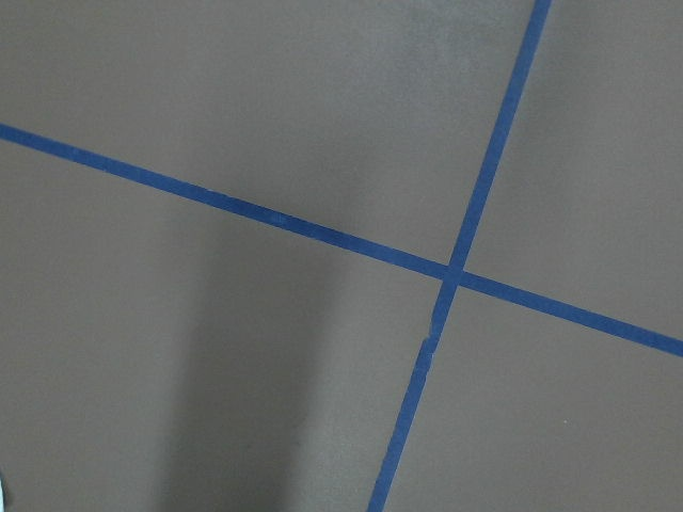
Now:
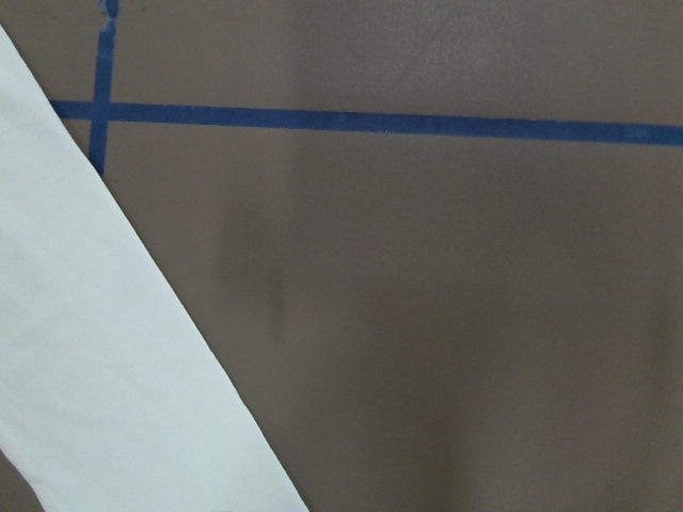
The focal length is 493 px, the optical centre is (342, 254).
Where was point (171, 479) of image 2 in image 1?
out of view
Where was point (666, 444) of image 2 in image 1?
[250, 444]
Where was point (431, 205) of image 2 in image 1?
[127, 234]
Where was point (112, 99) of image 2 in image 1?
out of view
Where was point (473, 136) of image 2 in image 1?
[168, 191]
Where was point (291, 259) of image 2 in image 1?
[16, 250]
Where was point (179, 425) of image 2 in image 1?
out of view
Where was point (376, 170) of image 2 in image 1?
[92, 198]
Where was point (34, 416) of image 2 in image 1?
out of view
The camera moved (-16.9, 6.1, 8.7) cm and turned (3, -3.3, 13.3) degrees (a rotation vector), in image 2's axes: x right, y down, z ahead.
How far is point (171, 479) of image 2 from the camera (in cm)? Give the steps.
Match in image 1: out of view, so can't triangulate
Estimated depth ≈ 26.4 cm
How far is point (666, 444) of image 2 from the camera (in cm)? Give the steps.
Match in image 1: (250, 444)
Lens distortion: small
Corrected for the turn = (250, 444) rotated by (-3, 3.3, -13.3) degrees = (327, 486)
Shift in x = 327 - 666 = -339 px
Pixels from centre = 327 - 342 = -15 px
Depth = (focal length × move right - pixels from centre × move ahead) / shift = (493 × (-16.9) - (-15) × 8.7) / (-339) = (-8331.7 - (-130.5)) / (-339) = -8201.2 / (-339) = 24.2 cm
